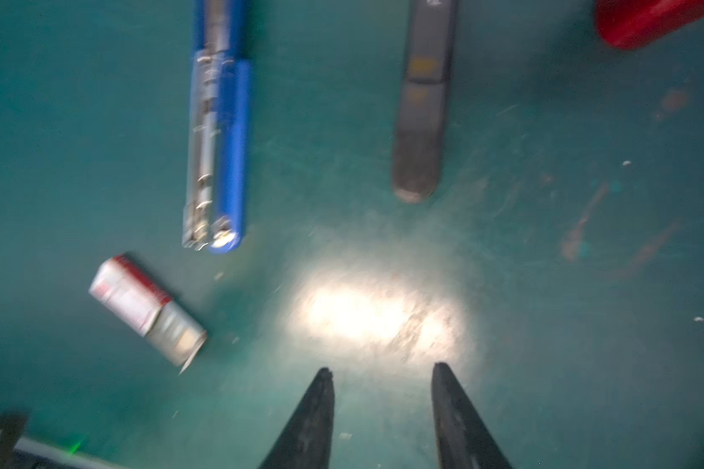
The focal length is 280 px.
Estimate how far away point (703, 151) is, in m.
0.185
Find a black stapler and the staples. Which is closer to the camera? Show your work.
Black stapler: at (422, 117), depth ≈ 21.1 cm
Staples: at (137, 306), depth ≈ 27.8 cm
Comparison: 21.1 < 27.8
Closer to the camera: black stapler
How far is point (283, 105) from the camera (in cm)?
22.9
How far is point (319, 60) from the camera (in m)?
0.218
